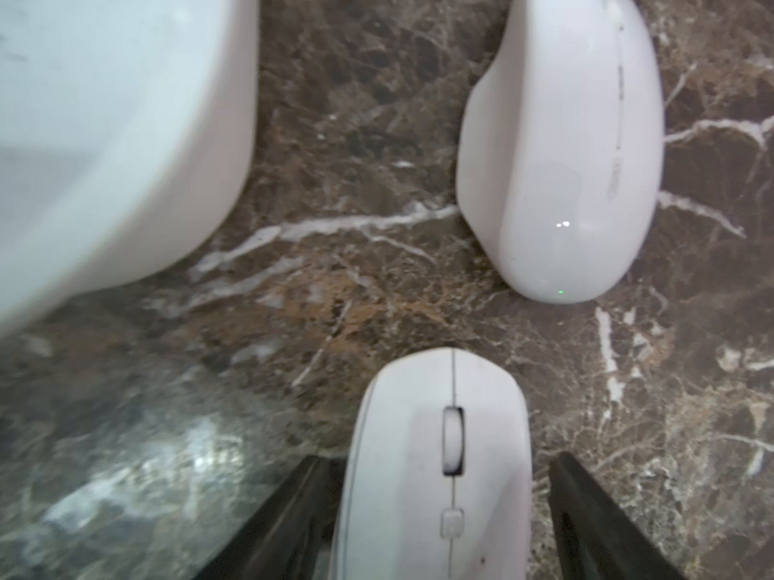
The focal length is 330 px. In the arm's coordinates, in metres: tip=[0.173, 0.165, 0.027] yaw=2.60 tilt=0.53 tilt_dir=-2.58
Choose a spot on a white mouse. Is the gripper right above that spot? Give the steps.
White mouse: at (425, 527)
Going straight down, the gripper lands at: (436, 474)
Error right in the picture ≈ -0.004 m
Error up in the picture ≈ -0.009 m
Picture right, in the arm's axes = (cos(yaw), sin(yaw)) = (cos(2.60), sin(2.60)) = (-0.857, 0.516)
Picture up, in the arm's axes = (-sin(yaw), cos(yaw)) = (-0.516, -0.857)
Move = error right × picture right + error up × picture up = -0.004 × (-0.857, 0.516) + (-0.009) × (-0.516, -0.857) = (0.008, 0.006) m
Target = tip + move = (0.173, 0.165) + (0.008, 0.006) = (0.181, 0.171) m
Distance to move = √(0.008² + 0.006²) = 0.010 m
Lined up (within 0.02 m)? 0.010 < 0.02, so yes
